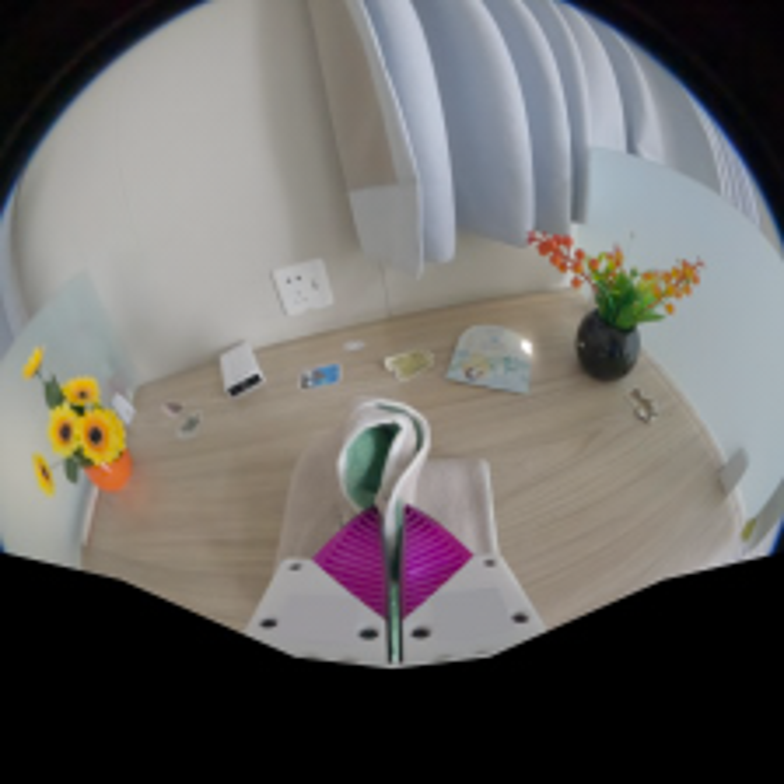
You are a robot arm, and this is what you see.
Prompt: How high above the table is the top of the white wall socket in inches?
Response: 5.2in.

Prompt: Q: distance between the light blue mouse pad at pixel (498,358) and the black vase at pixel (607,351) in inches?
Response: 6.3in.

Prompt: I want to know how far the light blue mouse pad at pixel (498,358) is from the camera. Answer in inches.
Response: 16.7in.

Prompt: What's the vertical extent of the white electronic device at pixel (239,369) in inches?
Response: 1.1in.

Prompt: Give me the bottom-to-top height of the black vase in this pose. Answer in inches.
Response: 3.0in.

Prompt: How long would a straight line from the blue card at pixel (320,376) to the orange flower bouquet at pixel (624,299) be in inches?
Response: 17.6in.

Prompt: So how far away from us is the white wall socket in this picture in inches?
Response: 18.7in.

